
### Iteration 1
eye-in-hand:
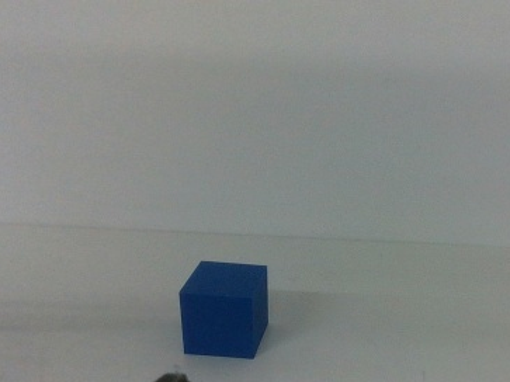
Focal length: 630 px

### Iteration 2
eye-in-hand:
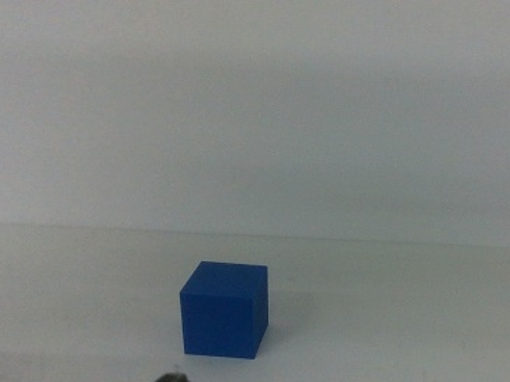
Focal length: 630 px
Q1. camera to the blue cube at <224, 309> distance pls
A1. approx. 43.6 cm

